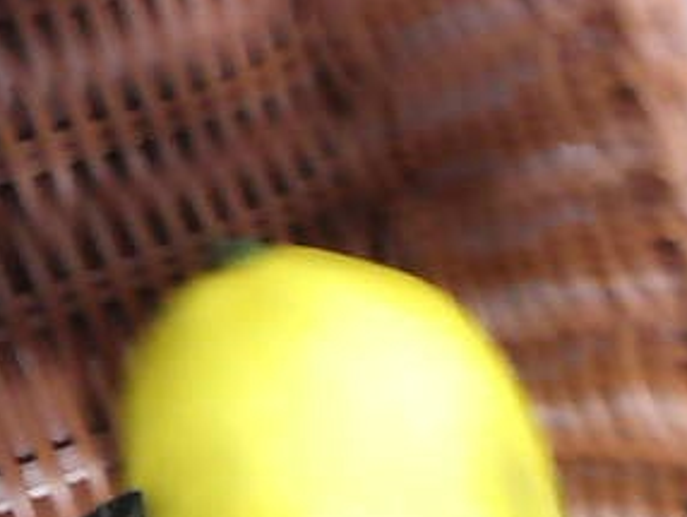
Input: How far from the camera would you say the spot at pixel (x=613, y=335) is?
Output: 164 millimetres
Input: Which is nearer in depth, the spot at pixel (x=435, y=496) or the spot at pixel (x=368, y=198)?
Output: The spot at pixel (x=435, y=496)
Input: Checking: how far is the spot at pixel (x=169, y=114) from my camera right now?
Output: 179 millimetres
